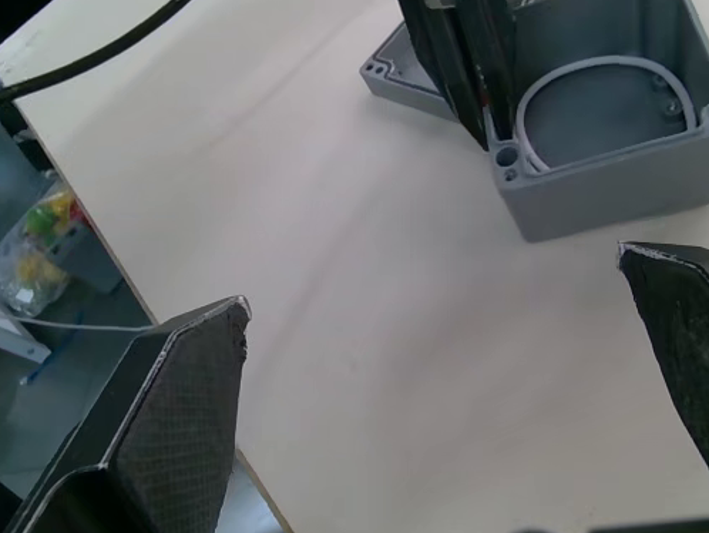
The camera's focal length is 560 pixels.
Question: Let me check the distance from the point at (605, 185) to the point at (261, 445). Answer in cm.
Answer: 15.0 centimeters.

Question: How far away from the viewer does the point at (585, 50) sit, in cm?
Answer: 20.6 centimeters.

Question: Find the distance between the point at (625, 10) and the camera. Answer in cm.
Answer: 19.2 centimeters.

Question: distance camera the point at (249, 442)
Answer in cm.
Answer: 21.0 centimeters.

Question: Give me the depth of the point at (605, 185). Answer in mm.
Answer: 172 millimeters.

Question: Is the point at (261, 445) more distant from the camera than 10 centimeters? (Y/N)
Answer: Y.

